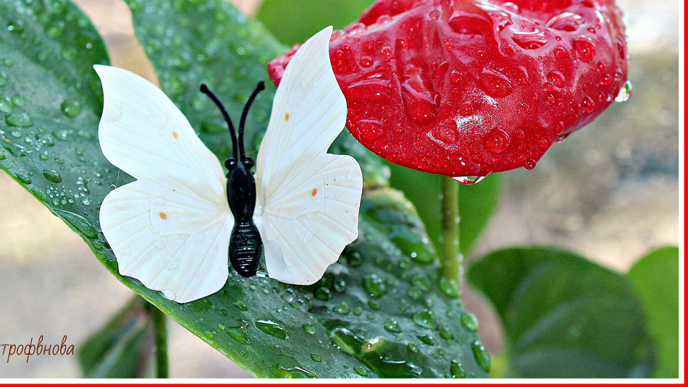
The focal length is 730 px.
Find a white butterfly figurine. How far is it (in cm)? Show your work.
Position in the image: (219, 207)
Edge pixels: (101, 204), (357, 164)
Size in pixels = √((357 - 101)² + (204 - 164)²) = 259 px
True size ≈ 5.5 cm
Distance from the camera = focal length × true size / size in pixels = 730 × 5.5 / 259 = 15.5 cm
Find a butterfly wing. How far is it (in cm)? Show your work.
Position in the image: (306, 171)
Edge pixels: (301, 283), (313, 36)
Size in pixels = √((313 - 301)² + (283 - 36)²) = 247 px
True size ≈ 5.1 cm
Distance from the camera = focal length × true size / size in pixels = 730 × 5.1 / 247 = 15.1 cm
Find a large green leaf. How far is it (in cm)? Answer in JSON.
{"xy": [66, 169], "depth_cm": 17.0}
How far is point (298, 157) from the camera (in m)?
0.150
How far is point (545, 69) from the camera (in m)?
0.153
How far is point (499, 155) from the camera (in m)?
0.147
